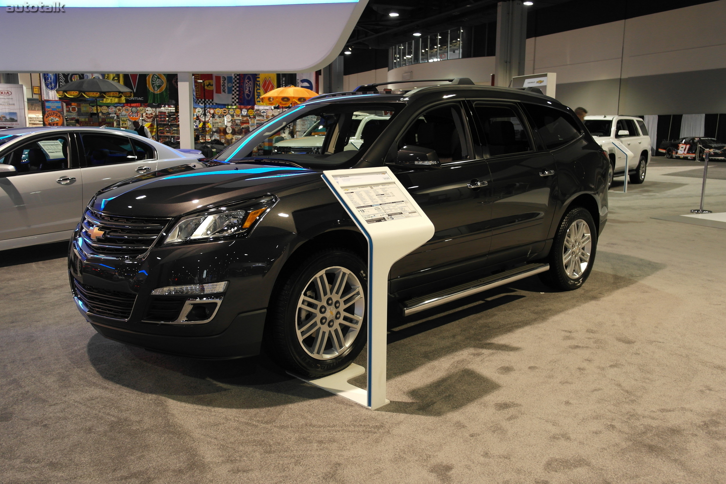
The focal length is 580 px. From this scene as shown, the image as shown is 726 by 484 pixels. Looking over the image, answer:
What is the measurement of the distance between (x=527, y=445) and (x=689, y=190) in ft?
41.8

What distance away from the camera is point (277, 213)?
9.54ft

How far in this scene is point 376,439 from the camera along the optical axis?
2.66 m

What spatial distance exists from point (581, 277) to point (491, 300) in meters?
0.93

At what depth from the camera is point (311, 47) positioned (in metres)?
9.35

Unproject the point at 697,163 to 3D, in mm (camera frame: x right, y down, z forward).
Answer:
(12264, -2865, 21375)

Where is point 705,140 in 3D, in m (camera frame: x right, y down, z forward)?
(12.80, -3.78, 21.80)

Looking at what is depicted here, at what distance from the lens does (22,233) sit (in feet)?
18.8

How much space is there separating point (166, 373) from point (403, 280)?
148 cm

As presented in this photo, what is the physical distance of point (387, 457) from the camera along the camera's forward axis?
251 centimetres

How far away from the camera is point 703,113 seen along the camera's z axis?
78.7 feet

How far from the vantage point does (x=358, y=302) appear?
3334 mm

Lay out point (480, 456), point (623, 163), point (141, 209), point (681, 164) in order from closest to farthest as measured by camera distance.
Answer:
point (480, 456), point (141, 209), point (623, 163), point (681, 164)

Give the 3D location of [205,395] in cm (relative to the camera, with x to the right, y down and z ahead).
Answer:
(-84, 81, 309)

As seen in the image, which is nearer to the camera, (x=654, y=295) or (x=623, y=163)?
(x=654, y=295)

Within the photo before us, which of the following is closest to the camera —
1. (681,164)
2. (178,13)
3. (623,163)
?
(178,13)

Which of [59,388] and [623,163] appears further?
[623,163]

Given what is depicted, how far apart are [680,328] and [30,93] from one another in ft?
66.6

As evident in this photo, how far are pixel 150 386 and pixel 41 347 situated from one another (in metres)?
1.06

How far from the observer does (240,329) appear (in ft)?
9.38

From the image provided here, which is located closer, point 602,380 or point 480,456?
point 480,456

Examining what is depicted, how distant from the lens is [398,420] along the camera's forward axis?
111 inches

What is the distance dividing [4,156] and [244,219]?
404 cm
